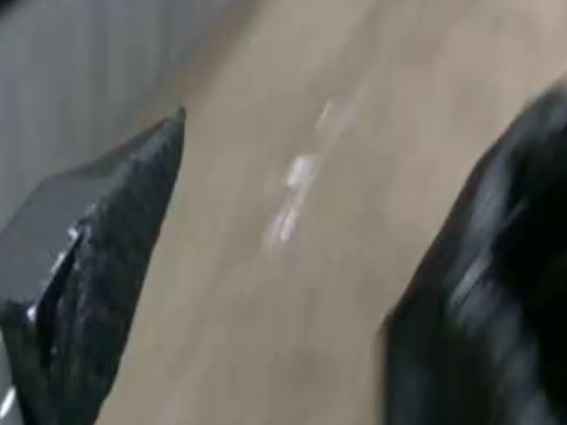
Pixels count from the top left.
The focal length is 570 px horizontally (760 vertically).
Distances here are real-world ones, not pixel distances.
From the point at x=428, y=172 to the point at x=218, y=21 it is 12 in.
Taking depth into account, the point at x=158, y=105 and the point at x=206, y=101 are 2 in apart.
Measured from the camera, the point at x=158, y=105 is 26 in away.
From the lens, the point at x=248, y=408 is about 20 in away.
